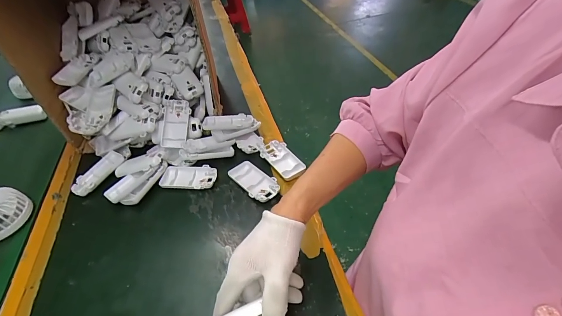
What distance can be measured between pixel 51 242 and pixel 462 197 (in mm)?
537

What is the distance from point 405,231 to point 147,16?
2.148 ft

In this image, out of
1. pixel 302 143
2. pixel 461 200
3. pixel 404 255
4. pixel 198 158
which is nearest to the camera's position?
pixel 461 200

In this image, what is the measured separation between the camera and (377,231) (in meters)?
0.32

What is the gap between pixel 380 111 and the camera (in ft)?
1.22

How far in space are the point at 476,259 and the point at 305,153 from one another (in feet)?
4.57

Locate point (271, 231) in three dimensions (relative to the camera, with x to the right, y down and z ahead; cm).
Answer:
(-1.1, 7.8, 31.7)

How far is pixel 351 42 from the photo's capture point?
240.5cm

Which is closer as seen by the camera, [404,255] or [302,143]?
[404,255]

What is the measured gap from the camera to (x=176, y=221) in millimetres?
466

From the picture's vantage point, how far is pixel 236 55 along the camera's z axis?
854 mm

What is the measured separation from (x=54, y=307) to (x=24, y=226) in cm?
18.0

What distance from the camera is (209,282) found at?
1.293 feet

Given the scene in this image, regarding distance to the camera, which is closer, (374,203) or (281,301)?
(281,301)

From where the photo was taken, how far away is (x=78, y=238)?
45.1 cm

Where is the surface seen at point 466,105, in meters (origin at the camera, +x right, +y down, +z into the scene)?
(0.154, -0.044, 0.248)

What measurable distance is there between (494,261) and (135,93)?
55.9cm

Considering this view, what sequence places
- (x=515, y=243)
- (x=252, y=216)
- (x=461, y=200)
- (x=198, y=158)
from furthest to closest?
(x=198, y=158) → (x=252, y=216) → (x=461, y=200) → (x=515, y=243)

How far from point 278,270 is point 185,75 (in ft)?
1.41

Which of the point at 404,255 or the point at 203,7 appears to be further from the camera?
the point at 203,7

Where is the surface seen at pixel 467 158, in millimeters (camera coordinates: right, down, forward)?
(151, 0, 241)

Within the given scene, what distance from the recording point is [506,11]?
0.23 metres

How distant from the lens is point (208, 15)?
1138 millimetres
